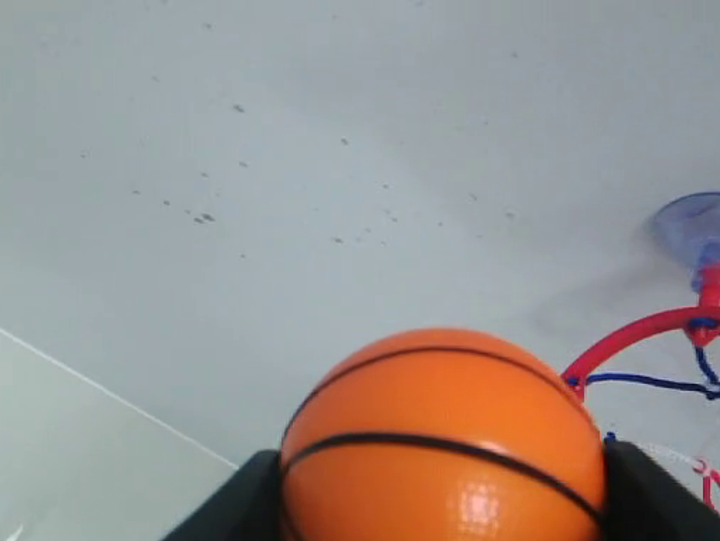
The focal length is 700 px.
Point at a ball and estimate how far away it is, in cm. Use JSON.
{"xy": [444, 485], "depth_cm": 9.5}
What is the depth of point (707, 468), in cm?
34.5
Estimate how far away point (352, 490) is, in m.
0.10
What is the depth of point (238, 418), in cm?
66.2
